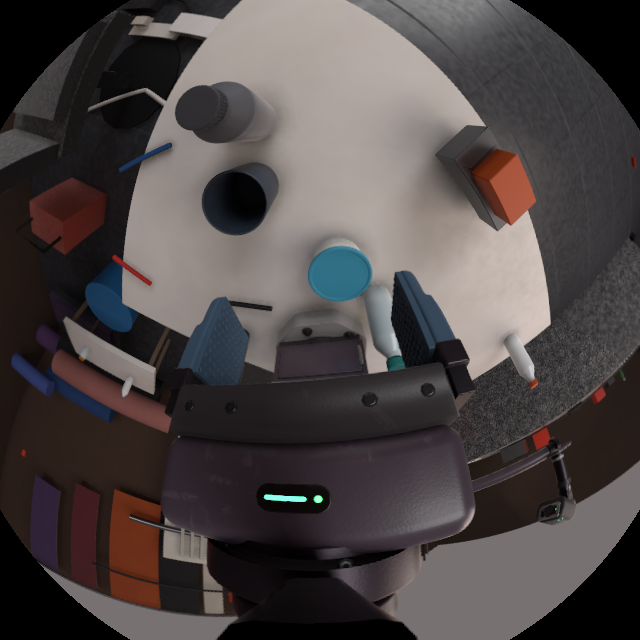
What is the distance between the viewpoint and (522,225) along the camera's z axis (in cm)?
34.3

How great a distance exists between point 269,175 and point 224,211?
86 mm

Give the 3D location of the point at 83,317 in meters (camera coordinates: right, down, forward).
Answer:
(-2.012, -0.021, 1.141)

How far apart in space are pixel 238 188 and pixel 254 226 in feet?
0.399

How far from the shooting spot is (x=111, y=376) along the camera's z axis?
152.4 cm

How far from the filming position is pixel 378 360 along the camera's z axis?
69.0 cm

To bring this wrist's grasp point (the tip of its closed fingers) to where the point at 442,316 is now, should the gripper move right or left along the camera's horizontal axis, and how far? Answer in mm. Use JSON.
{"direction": "right", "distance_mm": 56}

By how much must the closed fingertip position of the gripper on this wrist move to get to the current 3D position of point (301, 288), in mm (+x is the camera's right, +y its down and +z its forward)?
(-36, -61, 352)

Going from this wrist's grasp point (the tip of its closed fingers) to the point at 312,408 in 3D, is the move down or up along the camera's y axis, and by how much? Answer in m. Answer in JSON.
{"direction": "down", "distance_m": 0.032}

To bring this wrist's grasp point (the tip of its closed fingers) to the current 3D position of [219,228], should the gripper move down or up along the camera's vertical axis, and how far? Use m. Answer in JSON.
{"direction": "up", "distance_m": 0.116}

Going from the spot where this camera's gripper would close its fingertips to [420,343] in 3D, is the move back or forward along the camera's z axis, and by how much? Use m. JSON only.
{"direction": "back", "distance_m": 0.047}

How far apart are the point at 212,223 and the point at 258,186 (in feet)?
0.390

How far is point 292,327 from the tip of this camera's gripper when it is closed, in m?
0.385

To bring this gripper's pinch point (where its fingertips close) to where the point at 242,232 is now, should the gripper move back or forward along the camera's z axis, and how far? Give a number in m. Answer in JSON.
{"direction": "forward", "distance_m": 0.140}

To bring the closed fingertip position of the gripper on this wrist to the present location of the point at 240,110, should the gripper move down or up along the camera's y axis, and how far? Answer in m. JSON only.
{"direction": "up", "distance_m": 0.185}

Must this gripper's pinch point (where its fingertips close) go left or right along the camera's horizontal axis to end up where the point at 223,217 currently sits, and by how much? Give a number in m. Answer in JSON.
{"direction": "left", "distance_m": 0.136}

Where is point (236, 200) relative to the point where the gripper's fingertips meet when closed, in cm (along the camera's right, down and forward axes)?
(-14.0, -20.0, 20.1)

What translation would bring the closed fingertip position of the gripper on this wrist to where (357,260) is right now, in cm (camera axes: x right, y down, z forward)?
(6.8, -9.3, 23.4)

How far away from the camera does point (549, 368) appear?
152.5 cm

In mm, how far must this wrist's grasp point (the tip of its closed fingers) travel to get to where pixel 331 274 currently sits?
265
